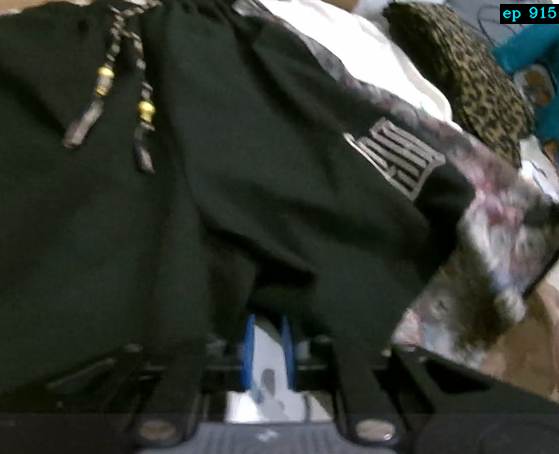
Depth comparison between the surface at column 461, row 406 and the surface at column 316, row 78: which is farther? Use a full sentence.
Comparing the surface at column 461, row 406 with the surface at column 316, row 78, the object at greater depth is the surface at column 316, row 78.

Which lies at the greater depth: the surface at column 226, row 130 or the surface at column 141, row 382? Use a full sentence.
From the camera's viewpoint, the farther of the surface at column 226, row 130 and the surface at column 141, row 382 is the surface at column 226, row 130.

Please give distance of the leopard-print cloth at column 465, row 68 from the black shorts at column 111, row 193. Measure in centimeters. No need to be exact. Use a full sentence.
Taking depth into account, the leopard-print cloth at column 465, row 68 and the black shorts at column 111, row 193 are 48 cm apart.

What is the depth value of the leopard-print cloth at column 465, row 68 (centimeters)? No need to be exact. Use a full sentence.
From the look of it, the leopard-print cloth at column 465, row 68 is 44 cm from the camera.

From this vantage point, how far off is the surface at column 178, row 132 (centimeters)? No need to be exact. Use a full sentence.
The z-distance from the camera to the surface at column 178, row 132 is 26 cm.

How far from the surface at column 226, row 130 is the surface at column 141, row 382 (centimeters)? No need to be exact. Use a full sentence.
A straight line from the surface at column 141, row 382 to the surface at column 226, row 130 would be 23 cm long.

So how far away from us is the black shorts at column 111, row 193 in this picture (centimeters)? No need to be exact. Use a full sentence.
From where the picture was taken, the black shorts at column 111, row 193 are about 23 cm away.

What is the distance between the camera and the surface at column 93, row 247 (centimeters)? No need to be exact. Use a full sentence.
Along the camera's viewing axis, the surface at column 93, row 247 is 20 cm out.

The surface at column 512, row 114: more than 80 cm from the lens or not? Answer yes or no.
No.

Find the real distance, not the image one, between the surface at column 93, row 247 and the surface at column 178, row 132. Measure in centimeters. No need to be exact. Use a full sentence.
The segment joining the surface at column 93, row 247 and the surface at column 178, row 132 has a length of 11 cm.

